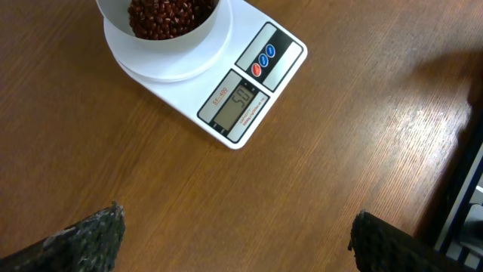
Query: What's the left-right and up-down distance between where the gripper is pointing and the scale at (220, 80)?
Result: 2.4 cm left and 0.7 cm up.
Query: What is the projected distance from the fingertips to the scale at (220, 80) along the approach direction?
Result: 20.8 cm.
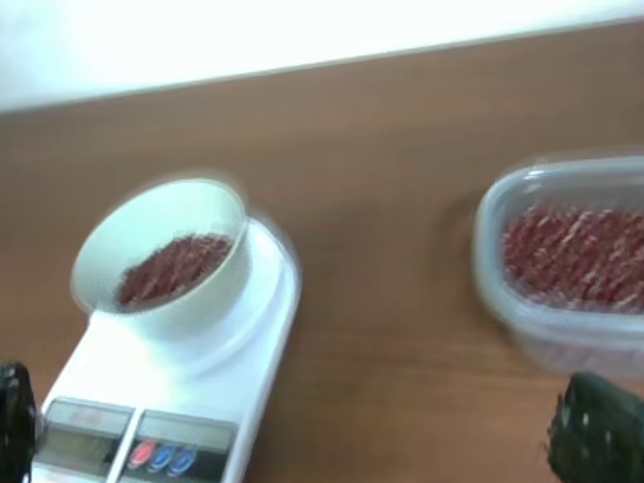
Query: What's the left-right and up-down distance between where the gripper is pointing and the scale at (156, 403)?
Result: 9.3 cm left and 18.9 cm down.
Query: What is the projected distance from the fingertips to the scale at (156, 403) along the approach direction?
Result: 18.3 cm.
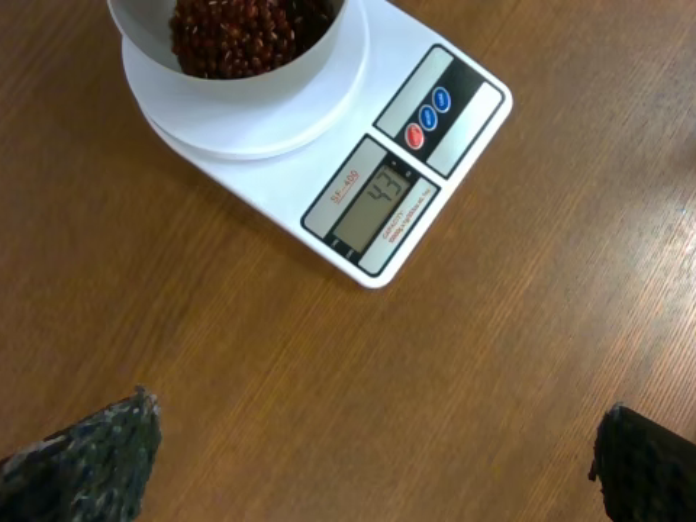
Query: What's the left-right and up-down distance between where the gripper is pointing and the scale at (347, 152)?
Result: 2.2 cm left and 0.7 cm up.
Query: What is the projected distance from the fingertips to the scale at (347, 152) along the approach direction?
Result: 20.9 cm.
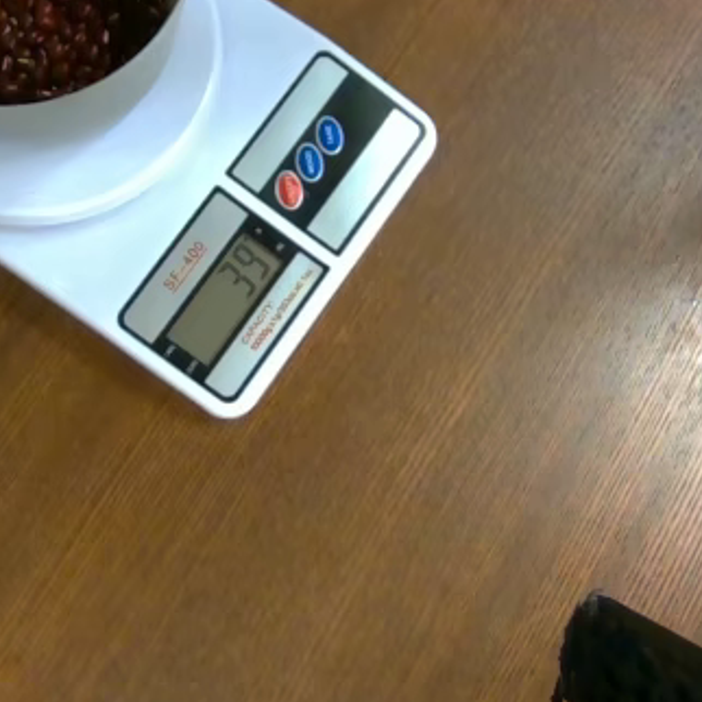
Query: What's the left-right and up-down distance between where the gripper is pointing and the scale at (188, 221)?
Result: 2.2 cm left and 0.5 cm up.
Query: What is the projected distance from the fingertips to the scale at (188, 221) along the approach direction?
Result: 20.7 cm.
